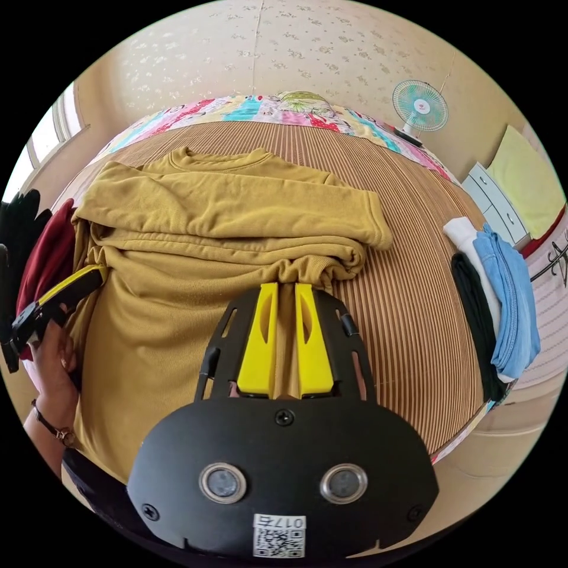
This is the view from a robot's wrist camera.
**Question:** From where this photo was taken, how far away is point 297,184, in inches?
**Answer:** 8.2 inches

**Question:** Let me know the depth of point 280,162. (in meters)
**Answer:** 0.250 meters

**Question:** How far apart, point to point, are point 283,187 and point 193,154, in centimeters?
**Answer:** 24.7 centimeters

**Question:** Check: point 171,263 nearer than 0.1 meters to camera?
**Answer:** no

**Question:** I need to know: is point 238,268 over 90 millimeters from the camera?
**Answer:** yes

